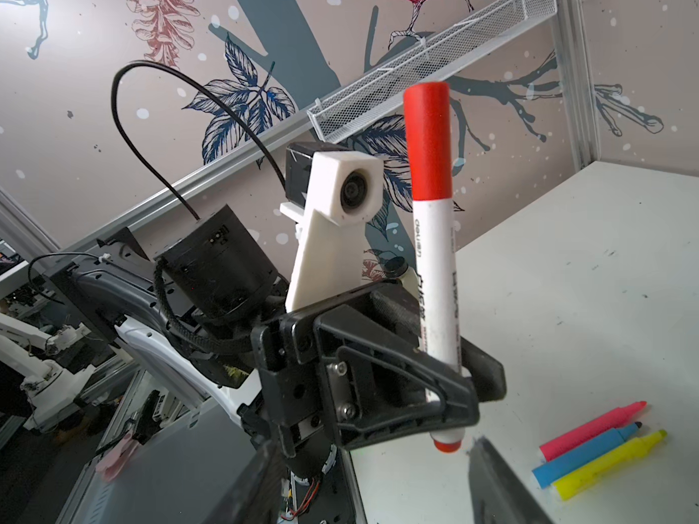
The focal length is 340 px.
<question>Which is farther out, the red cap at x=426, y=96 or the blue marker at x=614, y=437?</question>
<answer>blue marker</answer>
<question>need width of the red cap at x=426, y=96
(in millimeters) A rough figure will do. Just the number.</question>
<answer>15</answer>
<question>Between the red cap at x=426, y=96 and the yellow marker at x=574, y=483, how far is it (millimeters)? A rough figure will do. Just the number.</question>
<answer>370</answer>
